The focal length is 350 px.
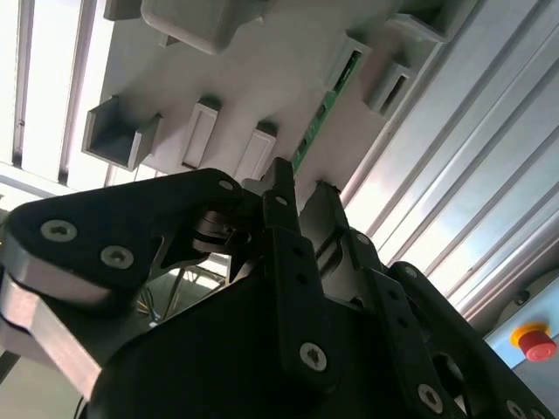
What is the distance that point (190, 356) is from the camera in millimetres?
63

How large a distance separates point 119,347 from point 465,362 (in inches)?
3.44

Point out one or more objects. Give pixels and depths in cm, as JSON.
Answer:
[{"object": "matte tray", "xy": [263, 78], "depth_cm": 25.1}, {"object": "ram", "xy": [327, 99], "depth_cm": 25.0}]

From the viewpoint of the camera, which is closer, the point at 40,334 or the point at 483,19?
the point at 40,334

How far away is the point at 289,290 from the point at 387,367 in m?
0.026

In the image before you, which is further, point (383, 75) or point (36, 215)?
point (383, 75)

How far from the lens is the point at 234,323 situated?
73 millimetres

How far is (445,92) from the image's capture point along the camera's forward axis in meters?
0.258

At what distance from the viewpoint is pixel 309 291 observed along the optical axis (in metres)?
0.082

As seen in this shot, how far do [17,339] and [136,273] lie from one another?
35 mm

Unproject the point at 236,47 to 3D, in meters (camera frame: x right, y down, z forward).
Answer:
(-0.029, -0.111, 0.240)

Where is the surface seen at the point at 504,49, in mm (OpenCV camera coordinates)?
(160, -112, 242)

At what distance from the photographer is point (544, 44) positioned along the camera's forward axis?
0.240 m

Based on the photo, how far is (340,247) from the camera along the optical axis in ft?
0.404

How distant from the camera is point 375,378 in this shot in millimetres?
75

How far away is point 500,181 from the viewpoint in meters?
0.295

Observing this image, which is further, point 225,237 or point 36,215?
point 225,237

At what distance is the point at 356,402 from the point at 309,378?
0.047 ft
